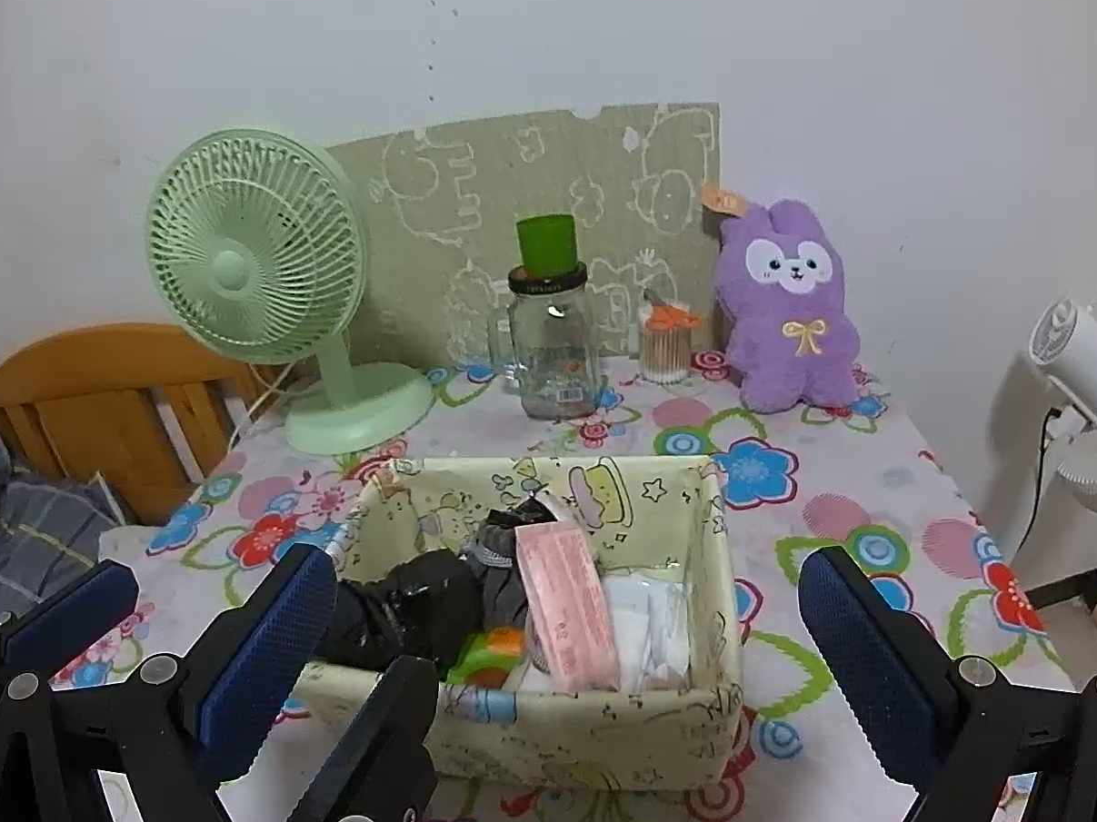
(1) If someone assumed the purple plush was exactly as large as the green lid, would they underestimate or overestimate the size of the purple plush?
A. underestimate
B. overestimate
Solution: A. underestimate
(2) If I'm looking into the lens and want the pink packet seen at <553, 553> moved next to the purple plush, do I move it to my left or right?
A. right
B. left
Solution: B. left
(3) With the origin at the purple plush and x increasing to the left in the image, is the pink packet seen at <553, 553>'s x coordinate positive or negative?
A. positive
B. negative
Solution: A. positive
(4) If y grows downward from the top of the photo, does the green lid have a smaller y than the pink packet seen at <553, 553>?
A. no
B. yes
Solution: B. yes
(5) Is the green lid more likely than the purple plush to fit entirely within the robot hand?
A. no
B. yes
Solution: B. yes
